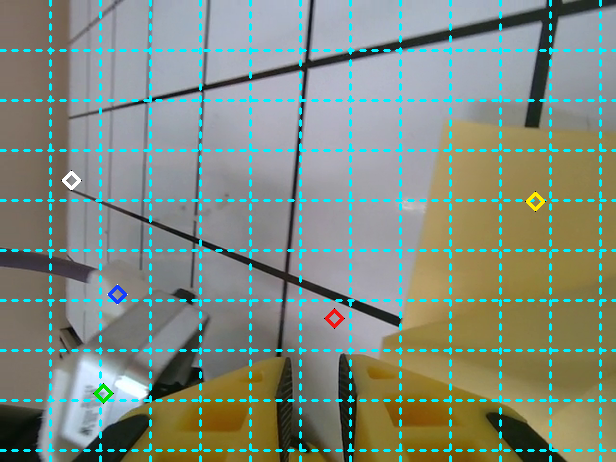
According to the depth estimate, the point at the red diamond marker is 165 mm from the camera.
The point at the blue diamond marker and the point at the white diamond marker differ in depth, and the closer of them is the point at the blue diamond marker.
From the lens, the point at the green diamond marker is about 115 mm away.
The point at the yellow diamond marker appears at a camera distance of 107 mm.
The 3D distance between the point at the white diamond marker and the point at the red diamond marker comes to 521 mm.
